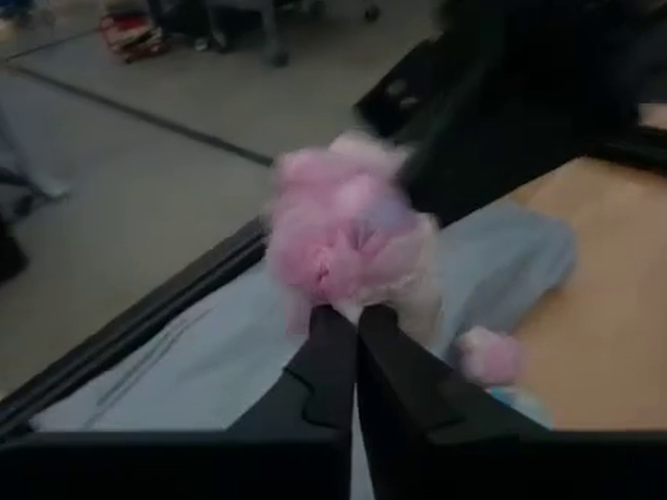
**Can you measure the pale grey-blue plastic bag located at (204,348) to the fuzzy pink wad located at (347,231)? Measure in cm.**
30.0 cm.

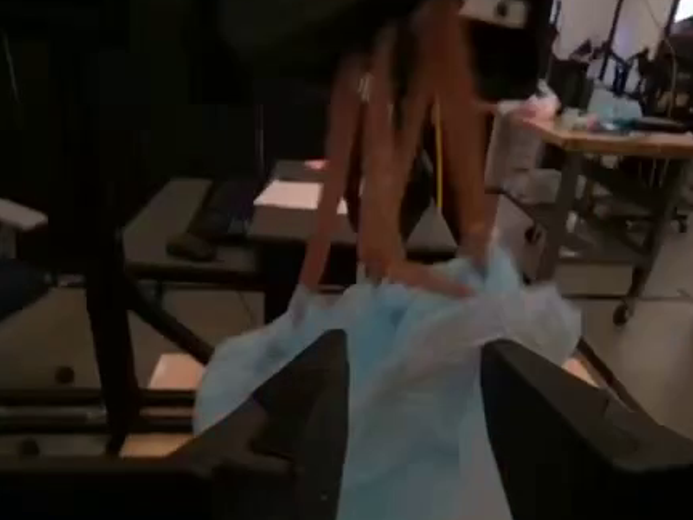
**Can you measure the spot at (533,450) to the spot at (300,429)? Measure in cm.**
3.5 cm.

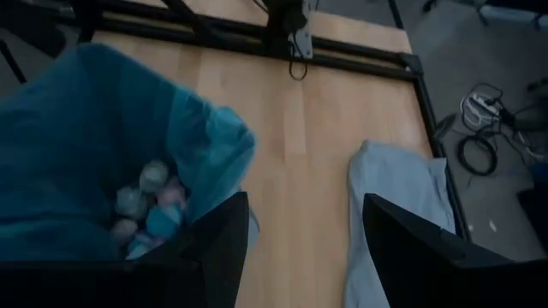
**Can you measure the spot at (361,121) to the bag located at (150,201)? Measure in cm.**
45.8 cm.

